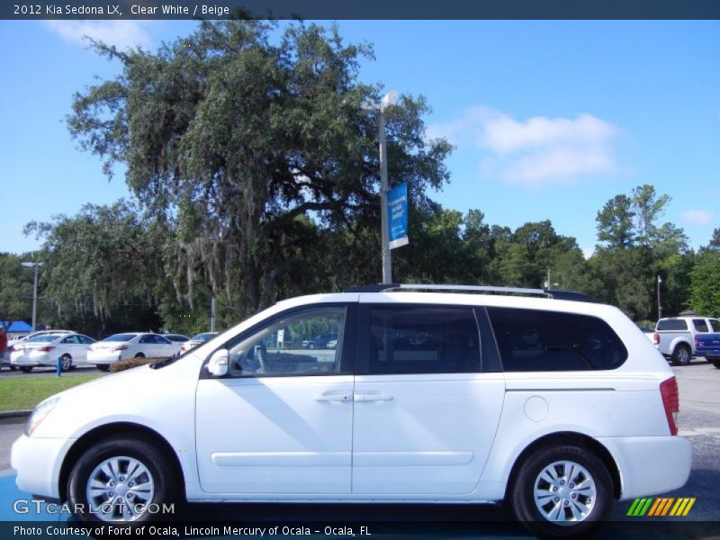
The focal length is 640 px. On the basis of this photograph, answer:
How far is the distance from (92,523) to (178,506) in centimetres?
63

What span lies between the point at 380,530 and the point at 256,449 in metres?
1.25

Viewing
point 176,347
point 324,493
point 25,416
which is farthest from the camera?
point 176,347

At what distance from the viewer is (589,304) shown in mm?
5441

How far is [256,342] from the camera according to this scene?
204 inches

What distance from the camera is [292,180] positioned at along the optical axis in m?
21.4

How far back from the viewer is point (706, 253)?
7344cm

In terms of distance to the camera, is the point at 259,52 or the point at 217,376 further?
the point at 259,52

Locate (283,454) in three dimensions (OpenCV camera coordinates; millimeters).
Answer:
(-579, 1408, 4848)

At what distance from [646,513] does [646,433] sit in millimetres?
1244

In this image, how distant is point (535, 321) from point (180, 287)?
18.4 metres

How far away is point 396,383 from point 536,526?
1.53m

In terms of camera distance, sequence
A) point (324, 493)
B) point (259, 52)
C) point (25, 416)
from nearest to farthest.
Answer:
point (324, 493), point (25, 416), point (259, 52)

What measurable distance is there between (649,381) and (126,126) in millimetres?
18605

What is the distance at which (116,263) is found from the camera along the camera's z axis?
21453 mm

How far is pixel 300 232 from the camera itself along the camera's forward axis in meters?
22.9

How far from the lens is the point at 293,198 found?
22219mm

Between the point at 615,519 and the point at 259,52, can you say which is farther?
the point at 259,52

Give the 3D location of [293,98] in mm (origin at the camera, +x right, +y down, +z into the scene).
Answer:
(-1931, -5005, 18594)

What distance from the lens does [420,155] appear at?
2116cm

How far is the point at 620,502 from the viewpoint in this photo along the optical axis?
20.0 ft

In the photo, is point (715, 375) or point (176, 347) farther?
point (176, 347)

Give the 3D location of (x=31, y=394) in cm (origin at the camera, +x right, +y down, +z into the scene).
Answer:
(-691, 263, 1341)
